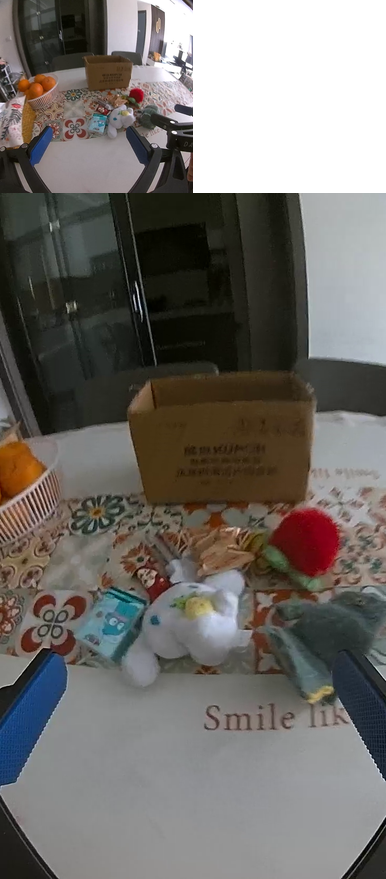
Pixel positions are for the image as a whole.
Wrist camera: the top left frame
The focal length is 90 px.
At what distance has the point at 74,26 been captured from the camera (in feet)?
4.28

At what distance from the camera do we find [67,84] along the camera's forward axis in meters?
0.54

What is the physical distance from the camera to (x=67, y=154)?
0.788ft

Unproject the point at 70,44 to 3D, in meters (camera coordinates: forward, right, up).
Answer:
(1.541, -0.486, 1.043)

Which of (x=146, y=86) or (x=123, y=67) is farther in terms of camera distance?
(x=146, y=86)

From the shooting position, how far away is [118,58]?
52.9 cm

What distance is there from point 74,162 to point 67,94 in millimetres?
334

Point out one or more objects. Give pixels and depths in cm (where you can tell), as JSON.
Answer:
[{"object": "grey-green plush", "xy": [148, 117], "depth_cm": 28.7}, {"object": "red fluffy plush", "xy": [136, 94], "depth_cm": 37.9}, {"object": "white plush toy", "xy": [120, 120], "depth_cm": 29.3}, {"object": "open cardboard box", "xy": [108, 72], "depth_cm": 42.1}, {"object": "floral tissue pouch", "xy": [8, 119]}, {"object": "teal packet", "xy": [98, 123], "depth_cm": 30.3}]

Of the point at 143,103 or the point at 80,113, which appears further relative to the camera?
the point at 143,103

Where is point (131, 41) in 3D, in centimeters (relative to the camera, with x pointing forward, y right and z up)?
(139.0, 67.0, 102.2)

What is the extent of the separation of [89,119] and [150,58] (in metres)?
2.93

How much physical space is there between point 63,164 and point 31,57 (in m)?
1.79

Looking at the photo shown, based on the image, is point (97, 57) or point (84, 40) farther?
point (84, 40)

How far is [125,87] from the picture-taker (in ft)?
1.69

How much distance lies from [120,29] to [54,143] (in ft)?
5.64

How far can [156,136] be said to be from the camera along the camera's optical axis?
0.28 meters

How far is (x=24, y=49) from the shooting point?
1.10 m

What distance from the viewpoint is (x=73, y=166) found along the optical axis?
0.694 ft
